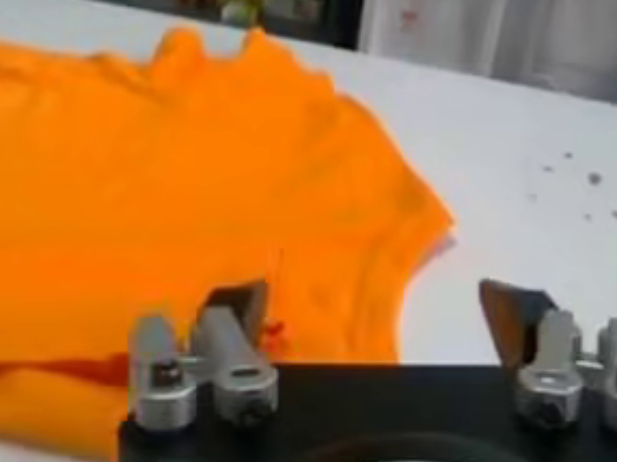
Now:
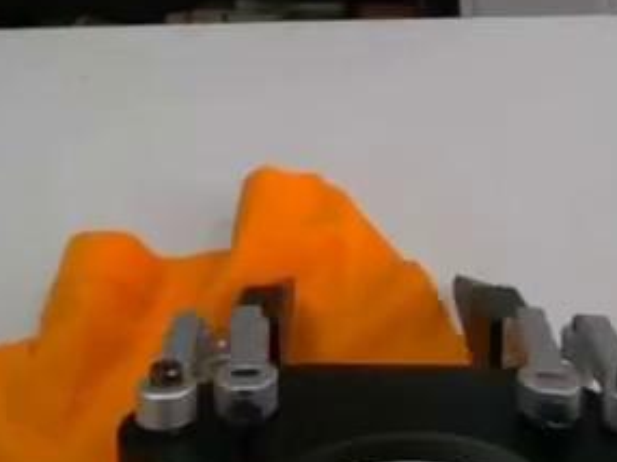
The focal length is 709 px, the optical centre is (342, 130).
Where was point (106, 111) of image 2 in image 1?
[116, 47]
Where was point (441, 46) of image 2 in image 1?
[341, 63]
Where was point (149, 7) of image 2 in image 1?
hidden
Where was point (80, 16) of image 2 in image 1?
out of view
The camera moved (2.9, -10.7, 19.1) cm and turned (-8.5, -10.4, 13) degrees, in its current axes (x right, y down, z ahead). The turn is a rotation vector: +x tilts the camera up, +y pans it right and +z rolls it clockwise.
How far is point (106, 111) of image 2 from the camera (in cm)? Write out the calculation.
Same point in image 1: (116, 47)
Lens distortion: small
Corrected for the turn = (116, 47) rotated by (8.5, 10.4, -13) degrees = (223, -17)
Disparity in y = -17 − 111 = -128 px
Pixels from centre = -17 − 130 = -147 px
Depth = (focal length × move down − pixels from centre × move ahead) ÷ disparity = (709 × (-10.7) − (-147) × 19.1) ÷ (-128) = (-7586.3 − (-2807.7)) ÷ (-128) = -4778.6 ÷ (-128) = 37.3 cm
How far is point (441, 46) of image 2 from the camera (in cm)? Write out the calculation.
Same point in image 1: (341, 63)
Lens distortion: small
Corrected for the turn = (341, 63) rotated by (8.5, 10.4, -13) degrees = (444, -60)
Disparity in y = -60 − 46 = -106 px
Pixels from centre = -60 − 130 = -190 px
Depth = (focal length × move down − pixels from centre × move ahead) ÷ disparity = (709 × (-10.7) − (-190) × 19.1) ÷ (-106) = (-7586.3 − (-3629)) ÷ (-106) = -3957.3 ÷ (-106) = 37.3 cm
